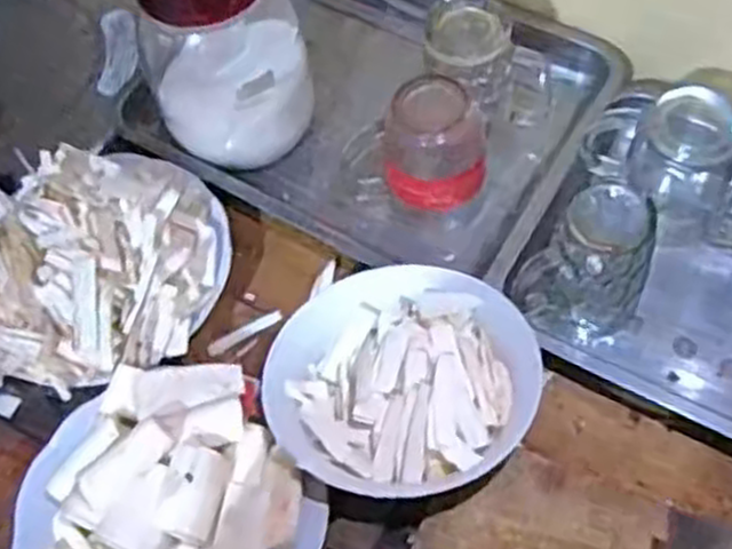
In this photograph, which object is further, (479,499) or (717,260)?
(717,260)

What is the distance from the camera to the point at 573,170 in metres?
0.71

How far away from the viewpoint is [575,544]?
59.7cm

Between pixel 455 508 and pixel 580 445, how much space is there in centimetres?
10.3

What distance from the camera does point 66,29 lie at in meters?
1.04

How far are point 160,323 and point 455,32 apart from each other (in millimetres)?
321

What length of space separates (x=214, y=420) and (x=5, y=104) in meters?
0.59

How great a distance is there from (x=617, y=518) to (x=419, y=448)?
0.15 metres

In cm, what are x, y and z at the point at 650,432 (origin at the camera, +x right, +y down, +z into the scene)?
(21.0, 11.7, 64.5)

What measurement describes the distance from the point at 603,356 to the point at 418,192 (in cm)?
19.1

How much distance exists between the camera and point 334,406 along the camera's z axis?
0.63 metres

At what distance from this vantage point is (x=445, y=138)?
66.5cm

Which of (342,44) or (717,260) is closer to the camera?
(717,260)

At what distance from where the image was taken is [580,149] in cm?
70.6

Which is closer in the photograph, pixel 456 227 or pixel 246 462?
pixel 246 462

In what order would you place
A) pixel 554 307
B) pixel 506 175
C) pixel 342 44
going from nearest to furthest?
1. pixel 554 307
2. pixel 506 175
3. pixel 342 44

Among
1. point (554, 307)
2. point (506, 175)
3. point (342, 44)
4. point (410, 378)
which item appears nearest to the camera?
point (410, 378)

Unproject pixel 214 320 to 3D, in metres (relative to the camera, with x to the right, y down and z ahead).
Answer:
(-0.120, 0.037, 0.715)

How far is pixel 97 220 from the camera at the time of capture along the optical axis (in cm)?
67.4

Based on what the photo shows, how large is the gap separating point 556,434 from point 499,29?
1.014ft

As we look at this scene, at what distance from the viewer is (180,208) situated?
0.72 meters

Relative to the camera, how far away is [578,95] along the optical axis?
2.574ft

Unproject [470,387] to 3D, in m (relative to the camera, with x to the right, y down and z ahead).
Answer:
(0.072, 0.077, 0.600)
